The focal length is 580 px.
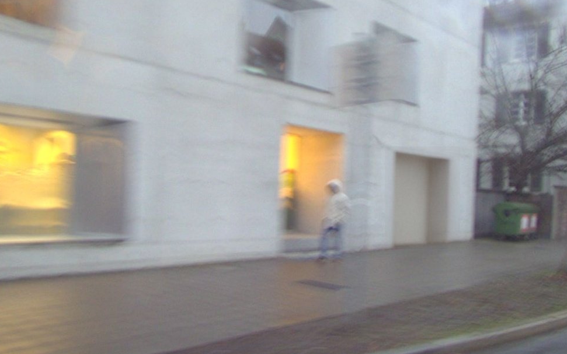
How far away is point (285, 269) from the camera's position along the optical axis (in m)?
11.3

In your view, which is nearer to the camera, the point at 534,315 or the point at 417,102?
the point at 534,315

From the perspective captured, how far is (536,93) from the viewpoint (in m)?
26.7

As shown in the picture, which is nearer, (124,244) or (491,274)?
(124,244)

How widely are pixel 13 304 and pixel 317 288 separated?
4678 millimetres

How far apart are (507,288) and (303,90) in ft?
20.9

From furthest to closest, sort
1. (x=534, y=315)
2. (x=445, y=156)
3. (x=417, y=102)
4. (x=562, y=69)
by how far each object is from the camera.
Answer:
(x=562, y=69)
(x=445, y=156)
(x=417, y=102)
(x=534, y=315)

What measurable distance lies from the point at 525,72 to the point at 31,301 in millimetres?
29592

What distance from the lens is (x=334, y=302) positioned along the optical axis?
8.31 m

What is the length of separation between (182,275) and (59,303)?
120 inches

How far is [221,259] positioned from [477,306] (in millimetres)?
5472

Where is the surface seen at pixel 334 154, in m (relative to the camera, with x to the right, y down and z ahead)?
(1.32, -0.56, 15.85)

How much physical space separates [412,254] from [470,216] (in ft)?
22.9

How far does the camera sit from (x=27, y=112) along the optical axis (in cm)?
912

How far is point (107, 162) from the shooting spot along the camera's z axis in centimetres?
1034

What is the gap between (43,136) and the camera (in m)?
15.1

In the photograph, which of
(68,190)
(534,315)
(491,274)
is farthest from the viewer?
(491,274)

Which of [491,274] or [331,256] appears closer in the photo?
[491,274]

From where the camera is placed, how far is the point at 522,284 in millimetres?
11297

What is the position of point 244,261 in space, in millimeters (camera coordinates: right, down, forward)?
(-853, 1764, 12428)

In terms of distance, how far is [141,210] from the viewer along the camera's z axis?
10657mm

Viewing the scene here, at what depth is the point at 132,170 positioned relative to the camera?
10.5 m

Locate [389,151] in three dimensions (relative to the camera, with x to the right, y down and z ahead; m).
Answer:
(3.03, -0.68, 17.35)
